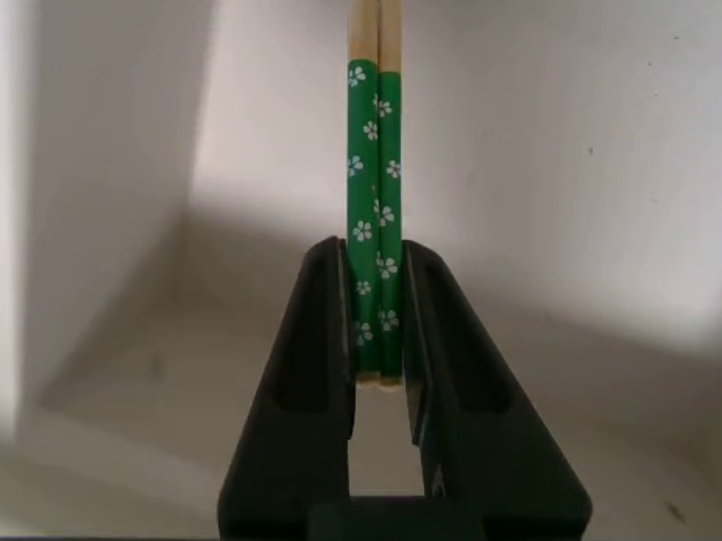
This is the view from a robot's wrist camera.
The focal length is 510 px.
Question: From where the camera sits, does point (187,61) lie nearer than point (64,270)? True or false?
Answer: False

Question: How far into the scene is point (471,147), counting from the camera?
Answer: ~10.5 inches

Question: How much is the distance from point (587,295) to point (187,61)?
Answer: ~9.6 inches

Question: Depth estimate for point (108,31), please.
Answer: ~7.1 inches

Question: Report the depth value at point (415,156).
Answer: ~10.6 inches

Question: How far off is point (64,270) from point (108,31)?
Answer: ~3.7 inches

Question: What depth would a depth sensor at the camera report for point (661,220)?
Answer: ~10.5 inches

Question: Judging from the image, how far is point (471,147) from point (661,220)?
Answer: ~4.1 inches

